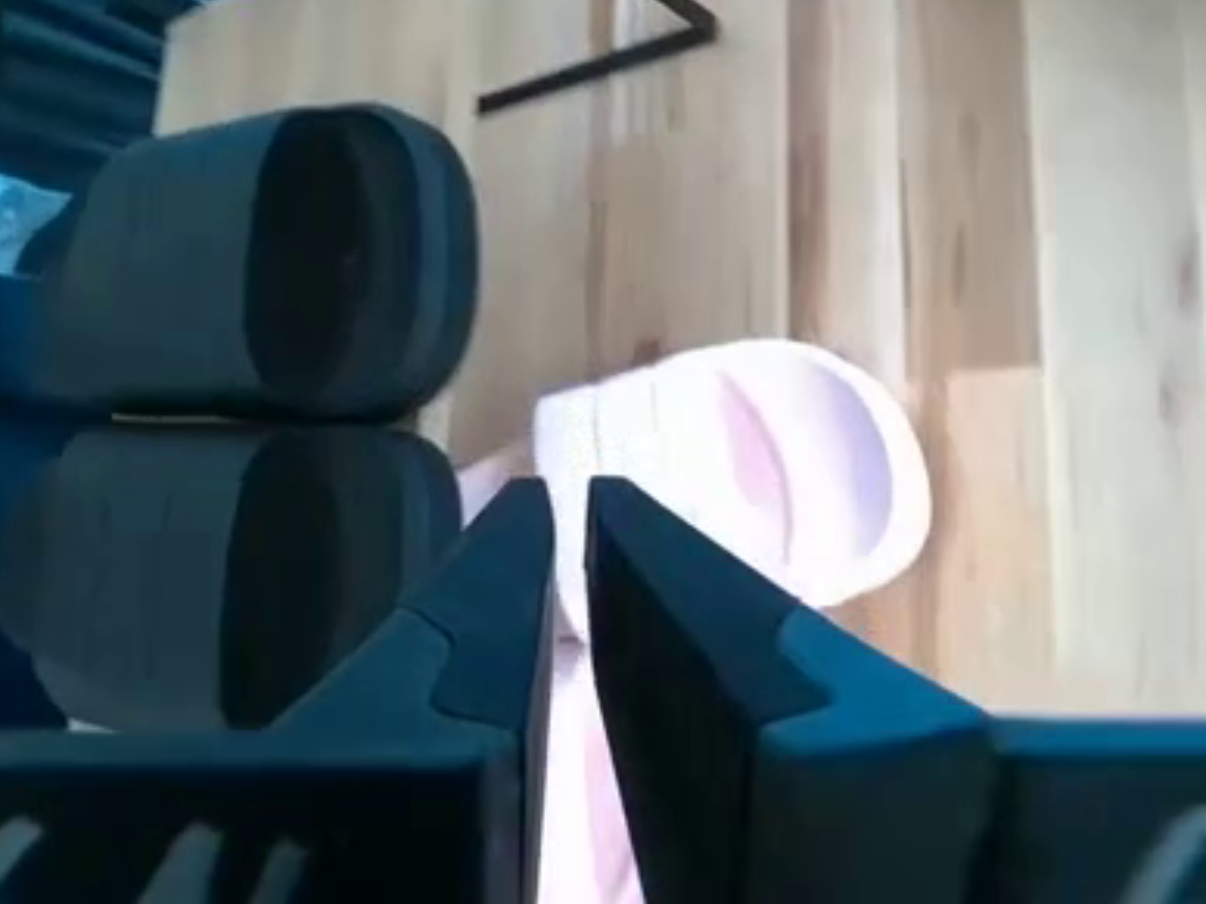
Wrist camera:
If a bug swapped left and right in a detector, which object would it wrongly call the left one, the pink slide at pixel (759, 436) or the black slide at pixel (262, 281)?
the pink slide
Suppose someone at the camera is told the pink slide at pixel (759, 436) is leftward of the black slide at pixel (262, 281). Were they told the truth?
no
